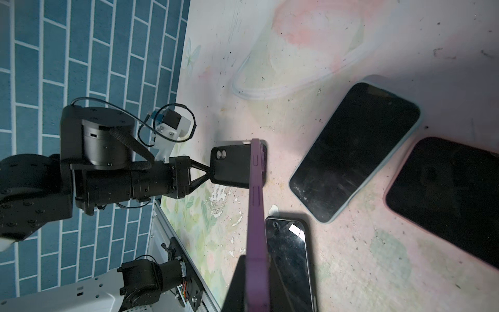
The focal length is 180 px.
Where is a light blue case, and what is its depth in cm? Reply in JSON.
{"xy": [353, 151], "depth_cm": 19.2}
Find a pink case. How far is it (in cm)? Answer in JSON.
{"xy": [445, 199], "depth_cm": 14.4}
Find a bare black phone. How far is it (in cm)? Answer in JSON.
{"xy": [288, 259], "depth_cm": 24.8}
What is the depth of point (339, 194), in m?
0.202
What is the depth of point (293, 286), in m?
0.243
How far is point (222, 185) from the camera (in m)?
0.380
